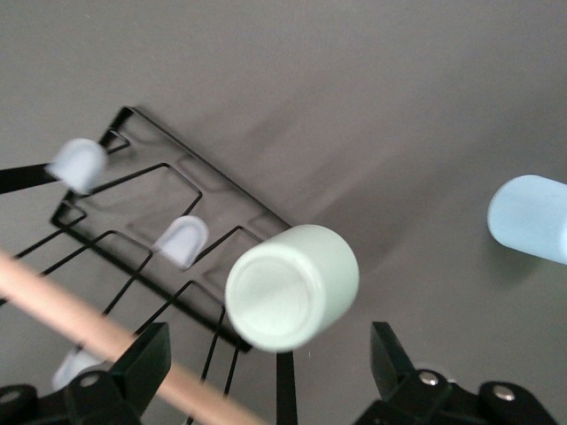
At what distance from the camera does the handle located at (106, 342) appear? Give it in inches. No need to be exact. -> 6 inches
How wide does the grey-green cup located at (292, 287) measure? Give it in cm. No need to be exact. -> 5 centimetres
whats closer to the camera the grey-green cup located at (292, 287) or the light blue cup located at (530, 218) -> the grey-green cup
